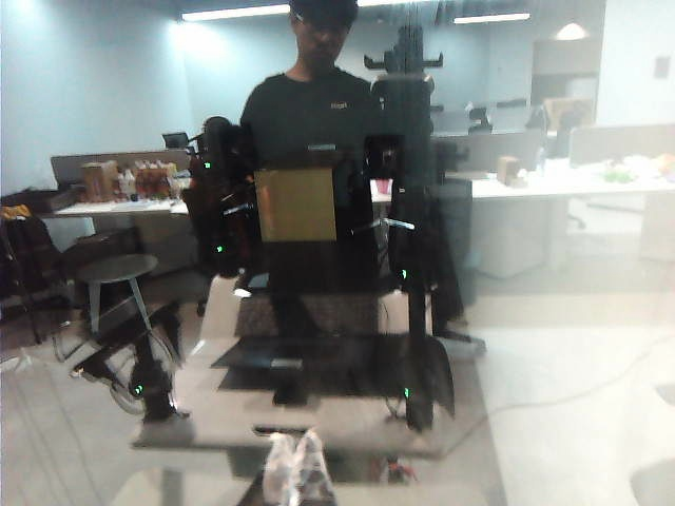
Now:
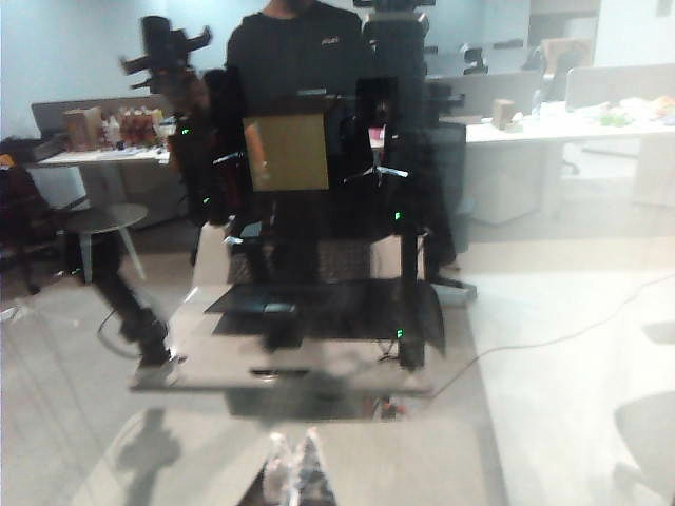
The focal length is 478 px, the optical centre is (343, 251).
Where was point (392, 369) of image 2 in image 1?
[400, 429]
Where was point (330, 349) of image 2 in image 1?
[336, 407]
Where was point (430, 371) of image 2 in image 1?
[439, 432]
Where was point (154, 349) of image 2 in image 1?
[159, 404]
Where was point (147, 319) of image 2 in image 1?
[156, 372]
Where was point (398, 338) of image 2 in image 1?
[405, 397]
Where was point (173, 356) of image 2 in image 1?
[177, 412]
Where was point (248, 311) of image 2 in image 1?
[254, 365]
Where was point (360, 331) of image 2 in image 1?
[366, 388]
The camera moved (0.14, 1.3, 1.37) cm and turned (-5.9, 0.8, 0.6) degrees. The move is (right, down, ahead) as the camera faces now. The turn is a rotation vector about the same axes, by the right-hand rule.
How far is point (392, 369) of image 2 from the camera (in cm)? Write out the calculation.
Match in image 1: (400, 429)
Lens distortion: small
With the camera's turn undone = (400, 429) rotated by (5.9, -0.8, -0.6) degrees = (393, 374)
Disparity in y = 374 - 369 = 5 px, too small to triangulate
Depth ≈ 109.6 cm
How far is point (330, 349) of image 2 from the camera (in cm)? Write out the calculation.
Match in image 1: (336, 407)
Lens distortion: small
With the camera's turn undone = (336, 407) rotated by (5.9, -0.8, -0.6) degrees = (331, 354)
Disparity in y = 354 - 349 = 5 px, too small to triangulate
Depth ≈ 117.3 cm
